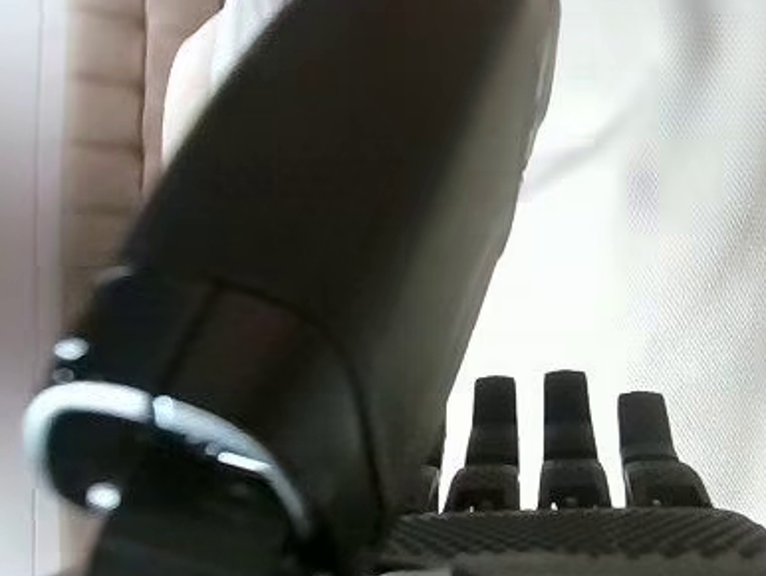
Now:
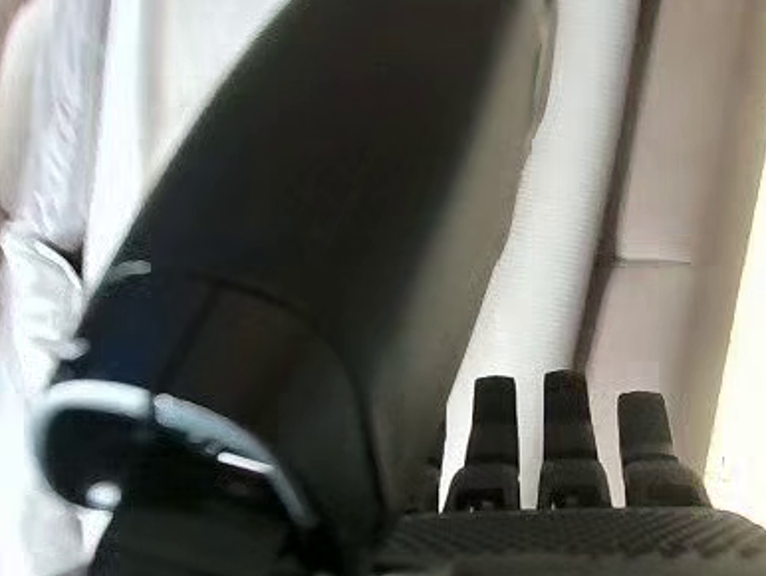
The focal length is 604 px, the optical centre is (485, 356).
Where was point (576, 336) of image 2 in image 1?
out of view
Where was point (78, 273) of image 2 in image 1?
hidden
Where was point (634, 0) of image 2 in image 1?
out of view
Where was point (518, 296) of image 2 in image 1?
out of view
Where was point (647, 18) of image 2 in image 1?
out of view
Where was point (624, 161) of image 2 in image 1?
out of view
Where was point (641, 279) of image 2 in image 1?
out of view
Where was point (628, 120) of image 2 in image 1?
out of view
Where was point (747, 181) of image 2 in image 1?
out of view
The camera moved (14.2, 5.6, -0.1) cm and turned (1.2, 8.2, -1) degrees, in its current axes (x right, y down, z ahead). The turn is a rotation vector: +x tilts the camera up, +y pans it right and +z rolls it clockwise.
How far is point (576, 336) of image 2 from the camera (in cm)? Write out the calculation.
Same point in image 1: out of view, so can't triangulate
Depth ≈ 46.5 cm
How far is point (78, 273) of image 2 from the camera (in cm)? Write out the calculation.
Same point in image 1: hidden, so can't triangulate
Depth ≈ 108.1 cm
